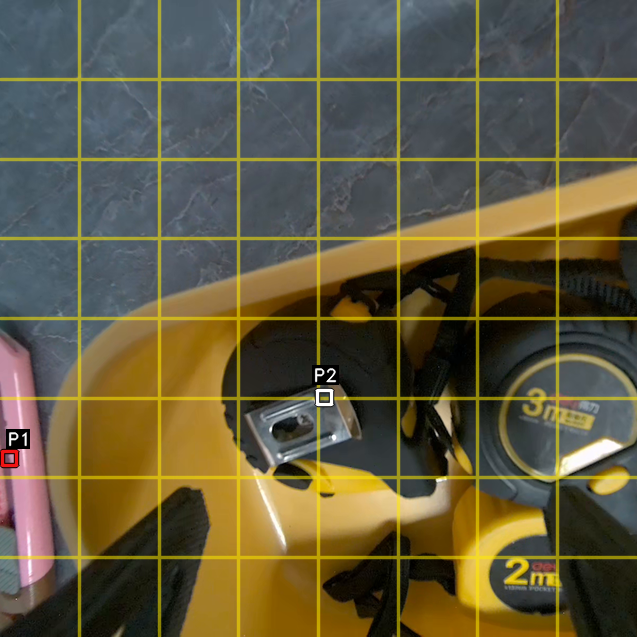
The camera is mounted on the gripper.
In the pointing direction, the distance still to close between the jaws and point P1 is 5 cm.
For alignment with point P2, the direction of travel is left.
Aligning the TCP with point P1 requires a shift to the left.
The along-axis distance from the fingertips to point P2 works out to 2 cm.
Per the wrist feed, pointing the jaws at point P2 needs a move up.
